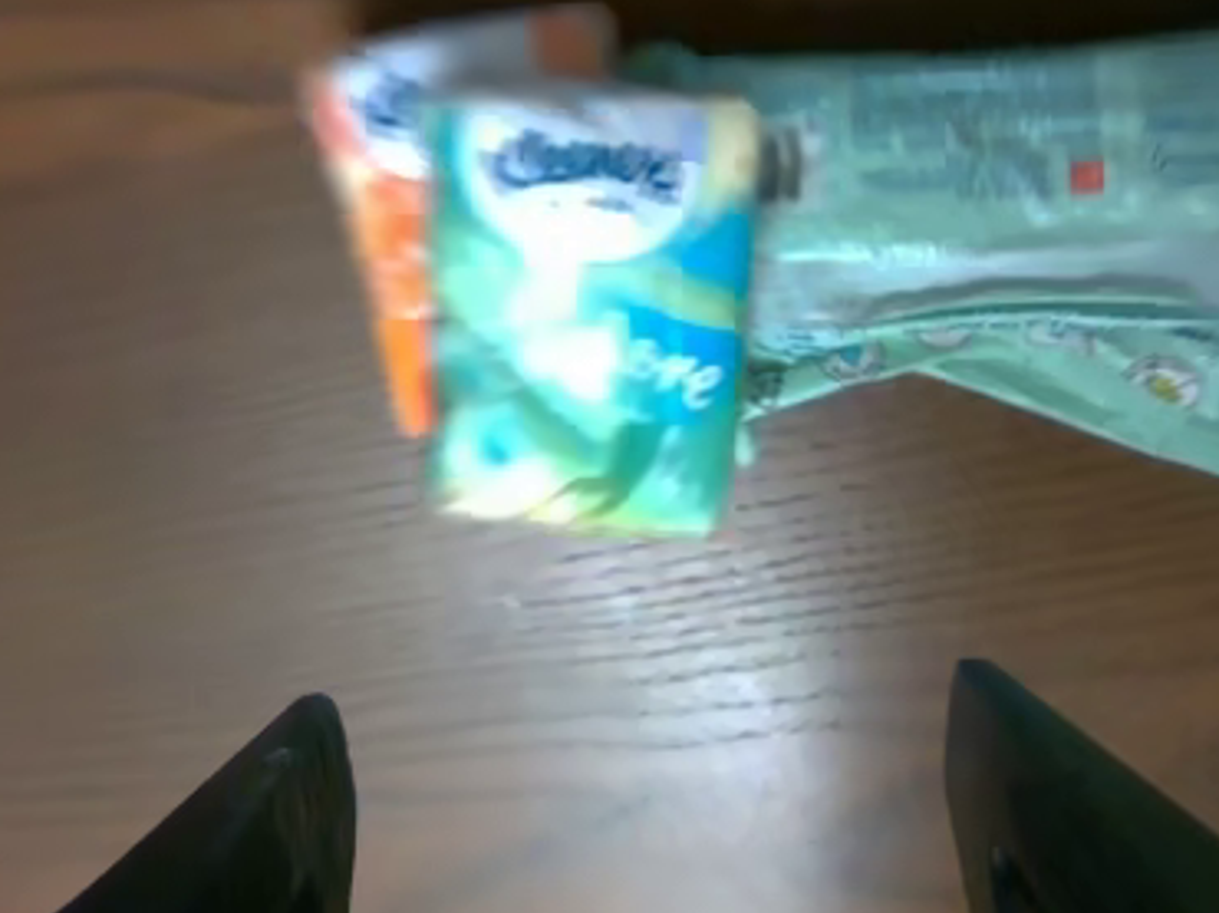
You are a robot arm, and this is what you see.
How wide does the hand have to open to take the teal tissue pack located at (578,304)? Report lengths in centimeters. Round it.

It's about 5 cm across.

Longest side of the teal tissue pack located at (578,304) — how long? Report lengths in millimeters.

I'd say 73 mm.

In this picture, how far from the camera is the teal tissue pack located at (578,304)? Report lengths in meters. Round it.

Depth: 0.17 m.

